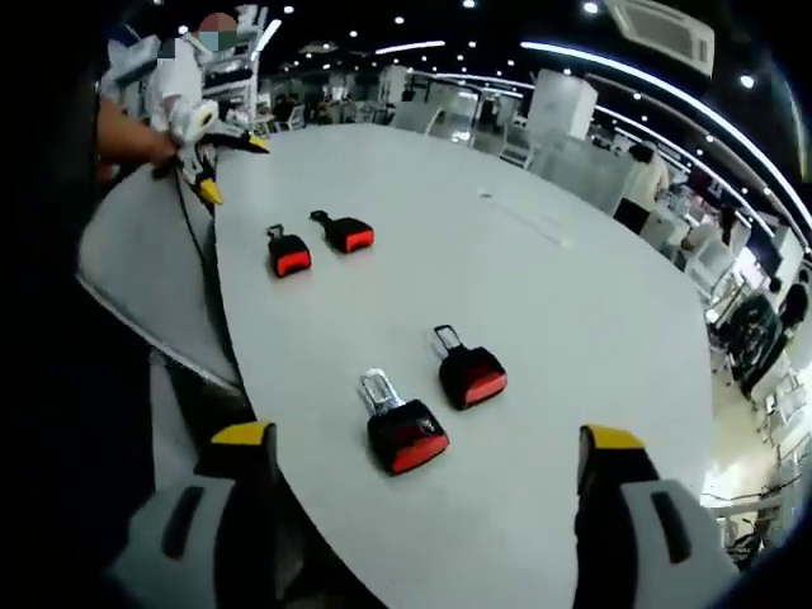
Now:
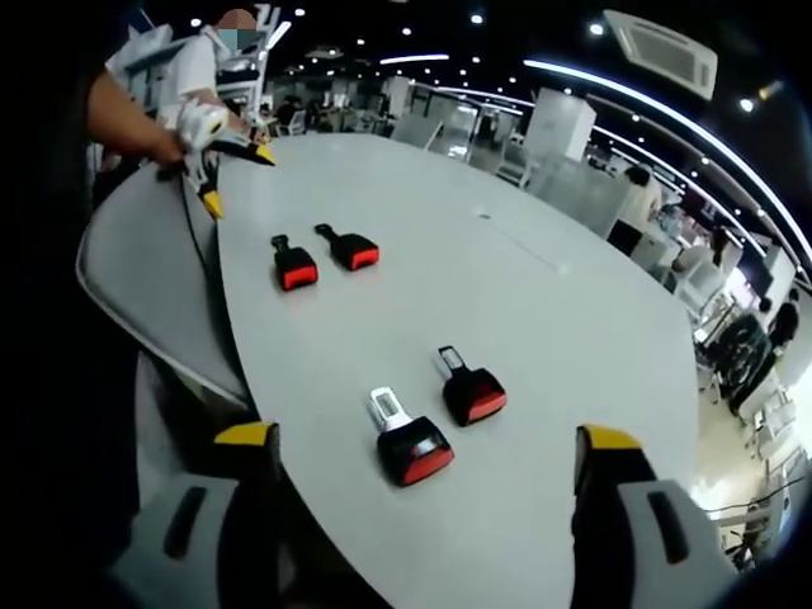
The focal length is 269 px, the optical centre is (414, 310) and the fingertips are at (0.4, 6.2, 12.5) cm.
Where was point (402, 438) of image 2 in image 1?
[393, 423]
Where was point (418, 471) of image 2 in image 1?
[410, 458]
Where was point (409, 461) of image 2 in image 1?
[400, 447]
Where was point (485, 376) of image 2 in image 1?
[483, 355]
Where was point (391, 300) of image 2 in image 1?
[386, 281]
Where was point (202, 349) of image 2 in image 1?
[201, 340]
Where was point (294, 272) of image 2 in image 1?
[288, 258]
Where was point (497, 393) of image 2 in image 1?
[497, 374]
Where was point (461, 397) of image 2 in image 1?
[457, 379]
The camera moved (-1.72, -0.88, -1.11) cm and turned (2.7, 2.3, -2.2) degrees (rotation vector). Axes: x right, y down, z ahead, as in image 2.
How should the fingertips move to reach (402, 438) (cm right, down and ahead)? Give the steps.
Match in image 1: (393, 423)
Lens distortion: small
With the camera's turn undone = (393, 423) rotated by (-2.7, -2.3, 2.2) degrees = (377, 438)
Disparity in x = 377 − 402 = -25 px
Pixels from centre = 377 − 414 = -37 px
Depth = (focal length × move right − pixels from centre × move ahead) ÷ disparity = (269 × (-1.72) − (-37) × (-1.11)) ÷ (-25) = (-462.68 − 41.07) ÷ (-25) = -503.75 ÷ (-25) = 20.1 cm
Right of the camera ≈ -1.0 cm
Down from the camera ≈ 10.3 cm
From the fingertips = (right, down, depth) − fingertips = (-1.0, 10.3, 20.1) − (0.4, 6.2, 12.5) = (-1.4, 4.1, 7.6) cm
Between the fingers? no
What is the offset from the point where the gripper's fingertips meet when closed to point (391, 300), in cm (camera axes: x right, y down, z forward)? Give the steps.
Match in image 1: (386, 281)
Lens distortion: small
With the camera's turn undone = (386, 281) rotated by (-2.7, -2.3, 2.2) degrees = (376, 292)
Disparity in x = 376 − 391 = -15 px
Pixels from centre = 376 − 414 = -38 px
Depth = (focal length × move right − pixels from centre × move ahead) ÷ disparity = (269 × (-1.72) − (-38) × (-1.11)) ÷ (-15) = (-462.68 − 42.18) ÷ (-15) = -504.86 ÷ (-15) = 33.7 cm
Right of the camera = (x − centre x) × depth ÷ focal length = (391 − 414) × 33.7 ÷ 269 = -2.9 cm
Down from the camera = (y − centre y) × depth ÷ focal length = (300 − 310) × 33.7 ÷ 269 = -1.3 cm
From the fingertips = (right, down, depth) − fingertips = (-2.9, -1.3, 33.7) − (0.4, 6.2, 12.5) = (-3.3, -7.5, 21.2) cm
Between the fingers? no
